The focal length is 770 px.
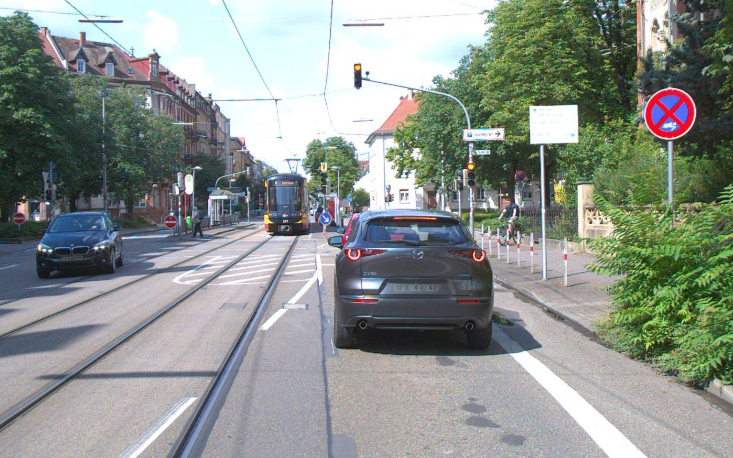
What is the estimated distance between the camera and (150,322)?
10.7 metres

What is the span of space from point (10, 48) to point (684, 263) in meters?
47.9

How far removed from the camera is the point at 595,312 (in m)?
12.0

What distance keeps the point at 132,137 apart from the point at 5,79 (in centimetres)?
2181

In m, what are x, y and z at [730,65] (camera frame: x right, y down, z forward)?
(3.89, -1.66, 8.13)

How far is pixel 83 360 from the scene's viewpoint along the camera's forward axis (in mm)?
8027

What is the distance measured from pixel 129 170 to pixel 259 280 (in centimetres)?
5019

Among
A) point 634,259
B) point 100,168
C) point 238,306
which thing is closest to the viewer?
point 634,259

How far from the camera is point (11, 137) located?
4694cm

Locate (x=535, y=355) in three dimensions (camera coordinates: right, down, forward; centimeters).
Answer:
(185, 132, 846)

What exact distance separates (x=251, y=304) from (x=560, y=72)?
2405cm

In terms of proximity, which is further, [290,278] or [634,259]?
[290,278]

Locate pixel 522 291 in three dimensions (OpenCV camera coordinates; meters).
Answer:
(3.13, 1.20, 15.47)

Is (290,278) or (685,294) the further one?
(290,278)

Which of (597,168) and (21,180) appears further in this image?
(21,180)

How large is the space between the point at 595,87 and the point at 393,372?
30670mm

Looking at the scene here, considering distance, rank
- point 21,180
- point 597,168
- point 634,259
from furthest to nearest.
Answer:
point 21,180
point 597,168
point 634,259

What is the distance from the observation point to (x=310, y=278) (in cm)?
1732

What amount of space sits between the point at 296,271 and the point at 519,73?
62.8 ft

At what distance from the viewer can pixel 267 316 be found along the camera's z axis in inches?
439

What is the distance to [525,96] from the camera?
34983 mm

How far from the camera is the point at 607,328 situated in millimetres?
9933

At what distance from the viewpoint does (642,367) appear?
7842 millimetres
